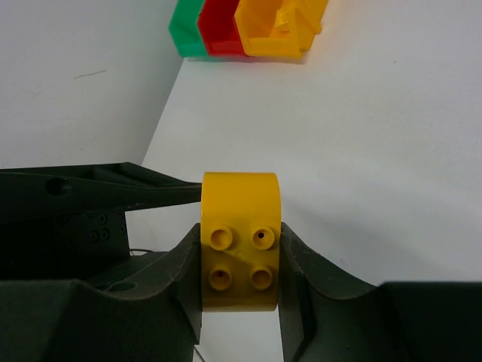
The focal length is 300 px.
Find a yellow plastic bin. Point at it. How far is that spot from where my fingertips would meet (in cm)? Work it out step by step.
Where the fingertips would meet: at (240, 229), depth ≈ 14.9 cm
Yellow plastic bin: at (275, 28), depth ≈ 51.9 cm
Forward = object depth − fingertip depth = 51.9 − 14.9 = 37.0 cm
Right of the fingertips ≈ 5.6 cm
Down from the fingertips ≈ -29.6 cm
Total distance = √(forward² + right² + down²) = √(37.0² + 5.6² + (-29.6)²) = 47.7 cm
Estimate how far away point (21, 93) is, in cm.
62.1
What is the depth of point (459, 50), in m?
0.316
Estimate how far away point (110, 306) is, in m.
0.043
